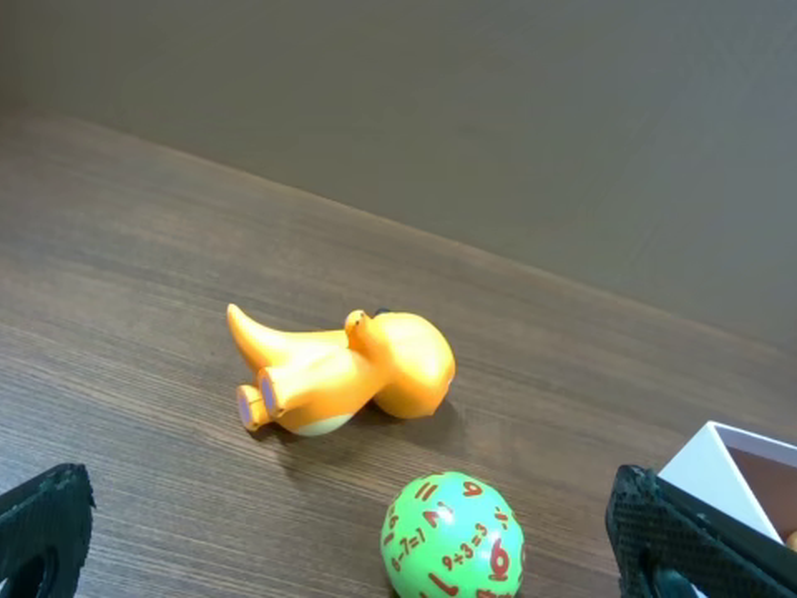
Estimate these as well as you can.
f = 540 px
Left of the end effector or right of it, where's the green egg-shaped toy?
Answer:
right
What is the projected distance from the fingertips to the green egg-shaped toy along the approach direction (inches)? Roughly is fine.
Answer:
3 in
how much up/down does the arm need to go, in the gripper's own frame, to face the green egg-shaped toy straight on
Answer in inches. Roughly is fine.
Answer:
down: 5 in
